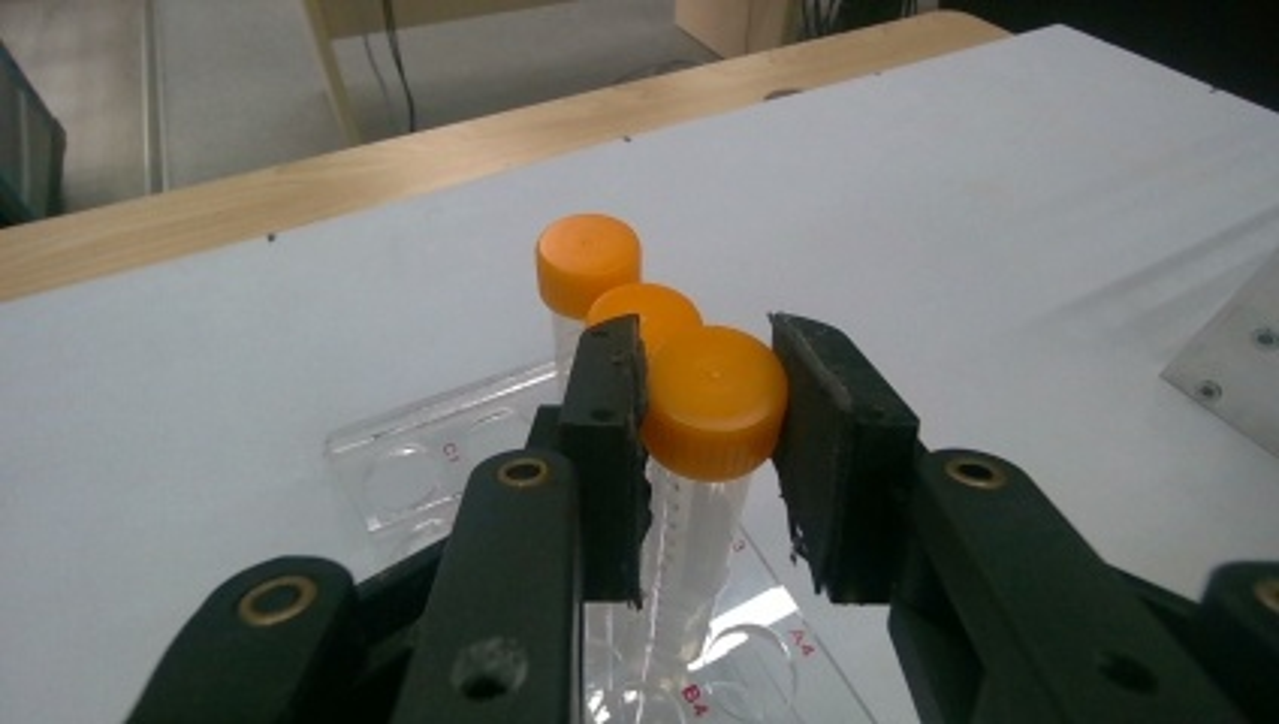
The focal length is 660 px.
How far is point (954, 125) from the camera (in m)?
0.411
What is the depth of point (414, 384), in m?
0.259
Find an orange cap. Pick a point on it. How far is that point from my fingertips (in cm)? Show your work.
Where the fingertips would meet: at (697, 374), depth ≈ 11.2 cm
Orange cap: at (716, 378), depth ≈ 9.3 cm
Forward = object depth − fingertip depth = 9.3 − 11.2 = -1.9 cm
Right of the fingertips ≈ 0.1 cm
Down from the fingertips ≈ 0.0 cm
Distance = √(forward² + right² + down²) = √((-1.9)² + 0.1² + 0.0²) = 1.9 cm
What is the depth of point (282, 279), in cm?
29.9
